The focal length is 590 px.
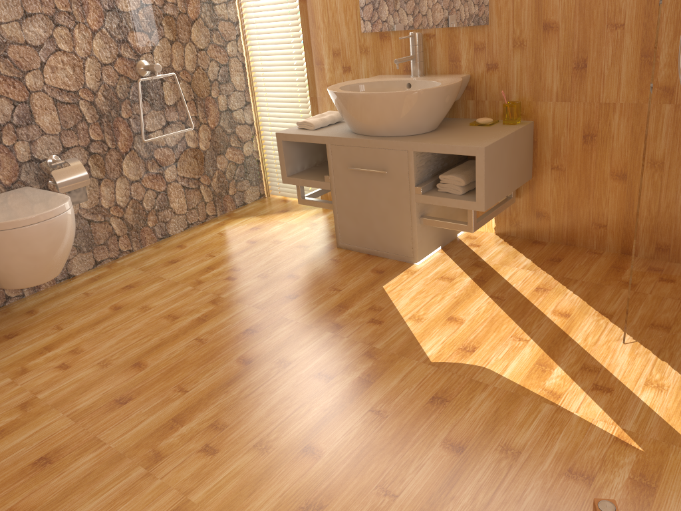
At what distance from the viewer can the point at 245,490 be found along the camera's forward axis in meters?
1.54

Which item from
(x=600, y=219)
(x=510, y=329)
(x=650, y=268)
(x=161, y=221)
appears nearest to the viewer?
(x=650, y=268)

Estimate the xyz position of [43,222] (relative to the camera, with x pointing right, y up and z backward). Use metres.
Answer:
(-1.14, 0.13, -2.27)

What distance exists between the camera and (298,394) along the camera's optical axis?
1.90 meters

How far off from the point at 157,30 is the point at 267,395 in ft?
6.95

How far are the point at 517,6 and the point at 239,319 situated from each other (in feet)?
5.77

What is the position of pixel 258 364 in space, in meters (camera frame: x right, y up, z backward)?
(-0.29, -0.39, -2.08)

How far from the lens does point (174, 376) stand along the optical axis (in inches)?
81.0

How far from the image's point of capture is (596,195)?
2.59 m

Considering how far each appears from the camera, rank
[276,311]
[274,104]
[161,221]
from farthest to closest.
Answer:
1. [274,104]
2. [161,221]
3. [276,311]

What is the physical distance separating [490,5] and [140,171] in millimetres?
1916

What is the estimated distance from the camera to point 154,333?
2362mm

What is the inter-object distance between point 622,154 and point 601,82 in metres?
0.31

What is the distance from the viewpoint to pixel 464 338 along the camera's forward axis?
211cm

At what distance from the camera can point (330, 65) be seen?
3225 mm

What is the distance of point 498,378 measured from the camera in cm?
187

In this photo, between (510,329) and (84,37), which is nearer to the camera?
(510,329)

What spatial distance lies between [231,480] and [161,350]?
79cm

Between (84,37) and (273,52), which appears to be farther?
(273,52)

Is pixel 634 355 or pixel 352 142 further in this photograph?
pixel 352 142

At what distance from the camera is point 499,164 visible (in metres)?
2.43

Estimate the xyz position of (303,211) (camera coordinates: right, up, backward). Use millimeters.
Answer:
(-224, 269, -3583)

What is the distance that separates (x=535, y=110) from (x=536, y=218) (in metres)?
0.51
